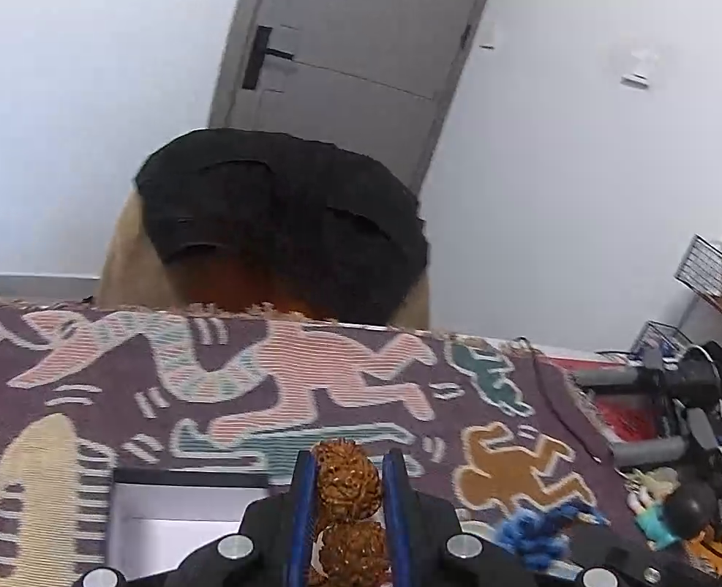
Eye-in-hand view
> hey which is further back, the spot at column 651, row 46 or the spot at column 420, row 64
spot at column 420, row 64
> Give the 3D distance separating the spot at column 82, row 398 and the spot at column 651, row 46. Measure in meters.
1.35
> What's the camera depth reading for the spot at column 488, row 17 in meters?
1.48
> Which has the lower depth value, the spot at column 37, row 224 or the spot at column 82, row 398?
spot at column 82, row 398
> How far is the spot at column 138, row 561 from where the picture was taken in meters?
0.23
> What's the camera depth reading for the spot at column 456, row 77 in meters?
1.66
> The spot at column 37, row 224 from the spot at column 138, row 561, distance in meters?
1.65
